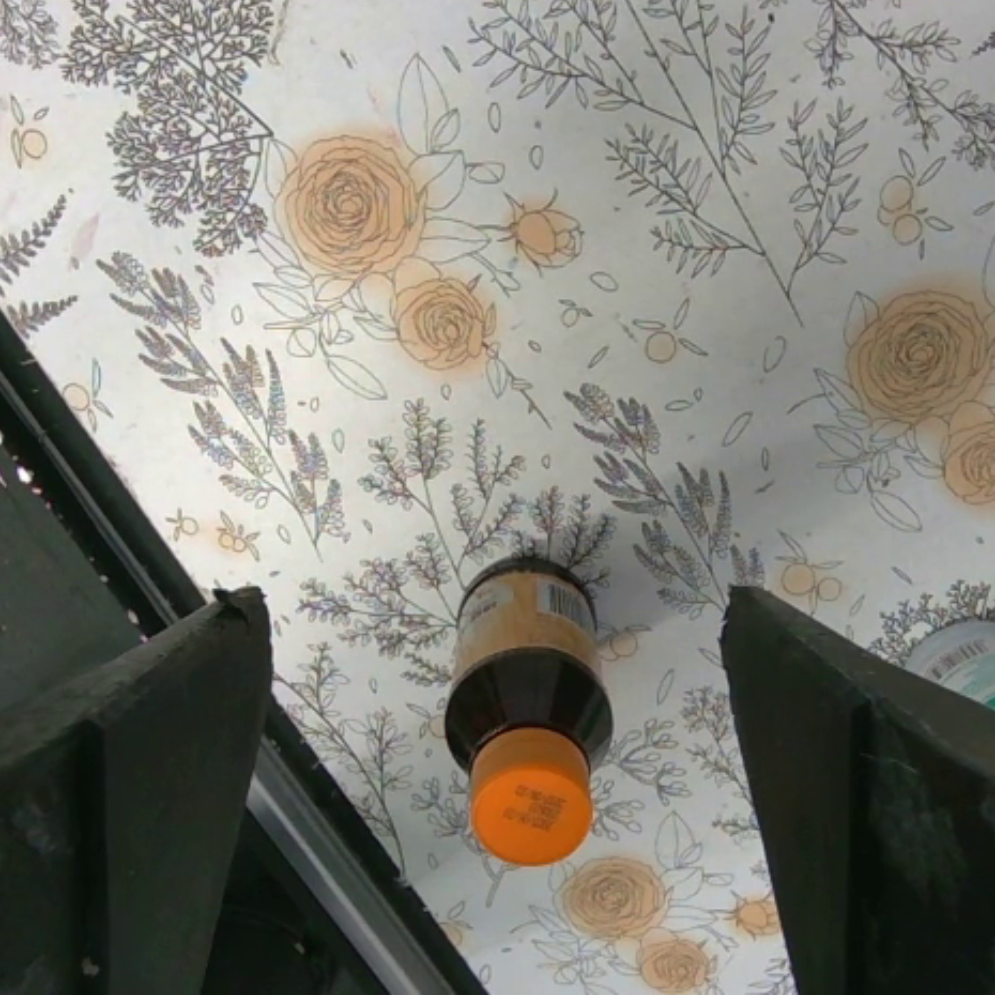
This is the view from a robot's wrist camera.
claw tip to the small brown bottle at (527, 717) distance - 8.4 cm
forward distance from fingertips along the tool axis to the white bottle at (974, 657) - 6.1 cm
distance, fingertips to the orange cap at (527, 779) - 7.8 cm
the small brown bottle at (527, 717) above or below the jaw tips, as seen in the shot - below
